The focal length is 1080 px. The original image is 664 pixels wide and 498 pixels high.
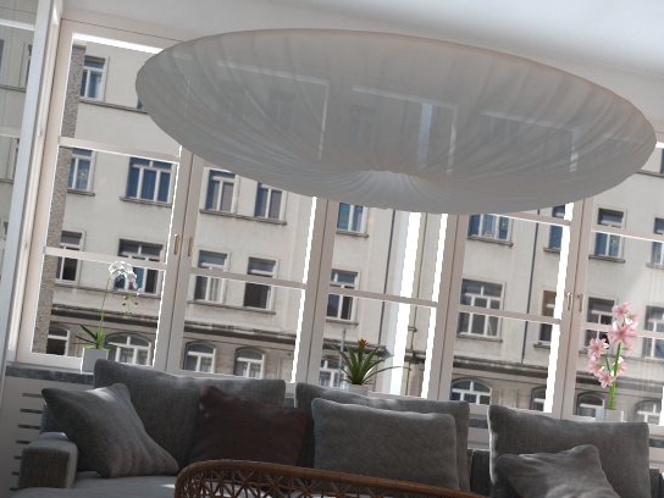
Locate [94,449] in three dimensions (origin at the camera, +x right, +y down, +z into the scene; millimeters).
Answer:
(-884, 751, 4040)

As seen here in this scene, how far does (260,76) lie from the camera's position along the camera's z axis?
8.43ft

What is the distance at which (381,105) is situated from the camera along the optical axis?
8.33ft

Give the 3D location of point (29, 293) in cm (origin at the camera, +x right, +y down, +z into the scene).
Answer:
(-141, 21, 516)

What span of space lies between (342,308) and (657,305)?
16.9 meters

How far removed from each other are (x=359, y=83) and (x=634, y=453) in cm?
312

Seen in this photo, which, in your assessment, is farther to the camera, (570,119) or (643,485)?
(643,485)

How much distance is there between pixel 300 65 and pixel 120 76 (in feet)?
204

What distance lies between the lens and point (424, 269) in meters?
56.5

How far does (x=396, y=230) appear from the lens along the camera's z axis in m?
59.4

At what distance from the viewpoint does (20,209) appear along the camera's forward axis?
4613mm

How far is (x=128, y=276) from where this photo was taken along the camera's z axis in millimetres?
5119

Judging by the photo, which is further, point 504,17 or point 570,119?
point 504,17

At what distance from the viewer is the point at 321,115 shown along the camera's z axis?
2618mm

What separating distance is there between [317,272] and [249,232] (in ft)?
183

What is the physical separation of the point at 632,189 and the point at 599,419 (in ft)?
168

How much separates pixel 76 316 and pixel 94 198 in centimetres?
676

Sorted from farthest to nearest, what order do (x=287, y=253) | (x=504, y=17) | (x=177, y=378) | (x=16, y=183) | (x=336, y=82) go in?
(x=287, y=253) → (x=504, y=17) → (x=177, y=378) → (x=16, y=183) → (x=336, y=82)

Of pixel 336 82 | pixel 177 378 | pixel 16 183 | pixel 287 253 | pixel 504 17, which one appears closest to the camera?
pixel 336 82

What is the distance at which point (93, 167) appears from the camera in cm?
6248

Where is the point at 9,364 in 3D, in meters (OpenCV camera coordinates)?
(-1.47, 0.53, 4.99)

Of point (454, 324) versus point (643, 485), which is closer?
point (643, 485)

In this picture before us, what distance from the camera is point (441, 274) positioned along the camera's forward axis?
219 inches
